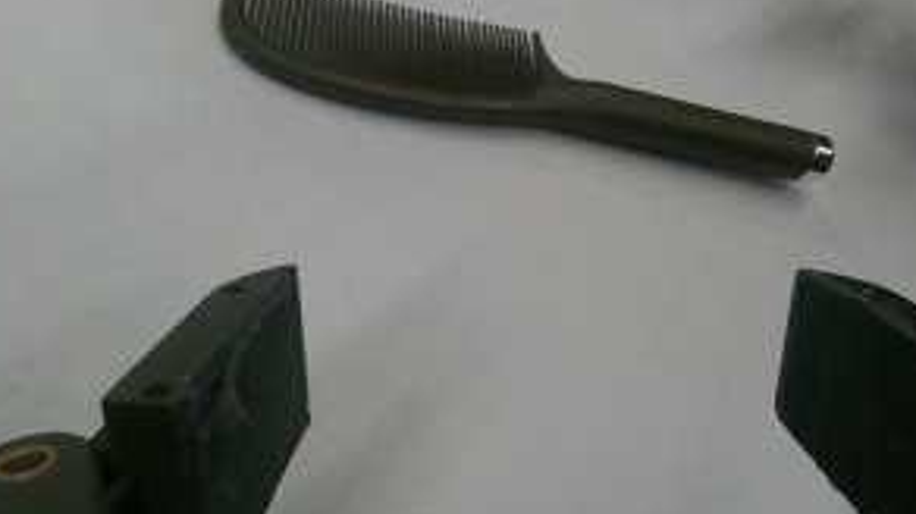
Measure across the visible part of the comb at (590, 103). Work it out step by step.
Actual size ≈ 21.7 cm
Edge pixels: (221, 15), (831, 161)
Size in pixels = √((831 - 221)² + (161 - 15)²) = 627 px
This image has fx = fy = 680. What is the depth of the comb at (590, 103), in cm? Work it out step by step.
Distance from the camera = focal length · actual size / size in pixels = 680 · 21.7 / 627 = 23.5 cm
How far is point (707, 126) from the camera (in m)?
0.239
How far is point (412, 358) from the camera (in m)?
0.169
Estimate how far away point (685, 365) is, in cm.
20.2
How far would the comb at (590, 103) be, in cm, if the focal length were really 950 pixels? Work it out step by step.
Distance from the camera = focal length · actual size / size in pixels = 950 · 21.7 / 627 = 32.9 cm
